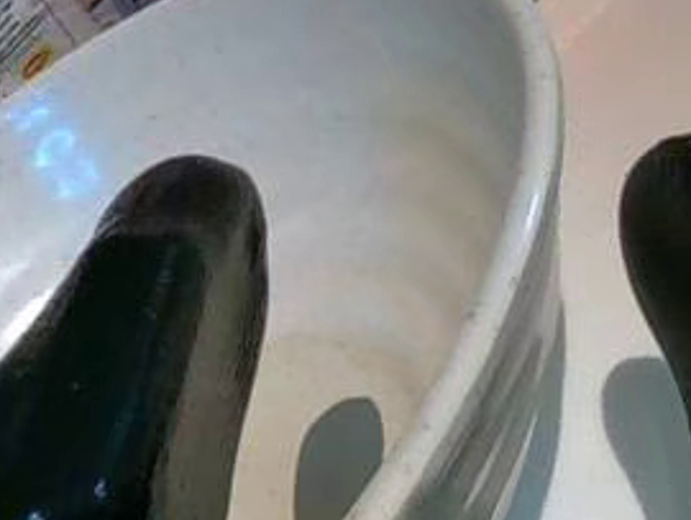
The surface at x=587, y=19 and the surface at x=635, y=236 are 6.5 inches apart.
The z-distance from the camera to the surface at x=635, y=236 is 3.9 inches.
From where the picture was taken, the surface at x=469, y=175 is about 6.3 inches away.
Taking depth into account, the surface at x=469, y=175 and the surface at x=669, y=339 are 2.7 inches apart.
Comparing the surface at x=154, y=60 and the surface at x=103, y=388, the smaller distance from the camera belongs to the surface at x=103, y=388.
